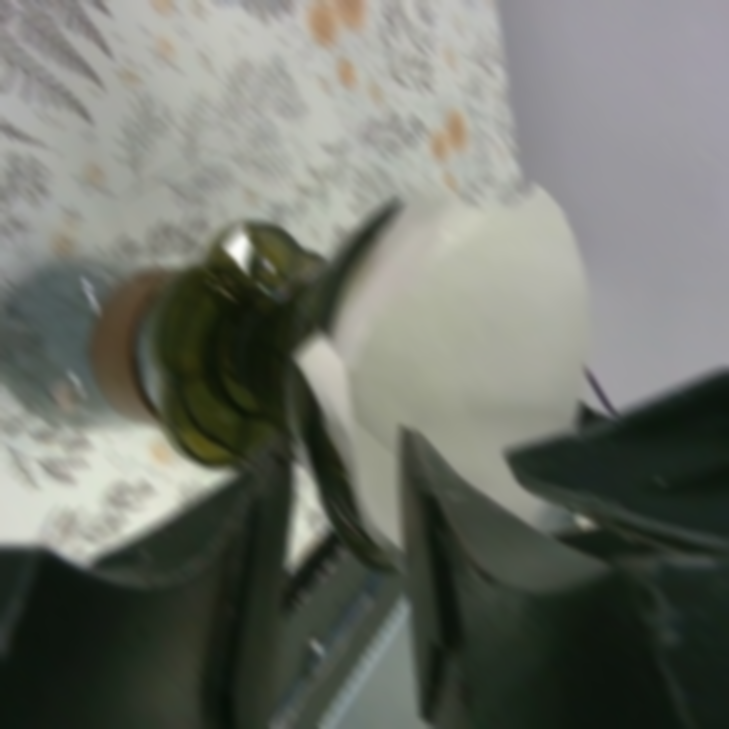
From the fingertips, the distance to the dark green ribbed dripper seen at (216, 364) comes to 8 centimeters.
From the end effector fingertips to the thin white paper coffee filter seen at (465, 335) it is 5 centimeters.
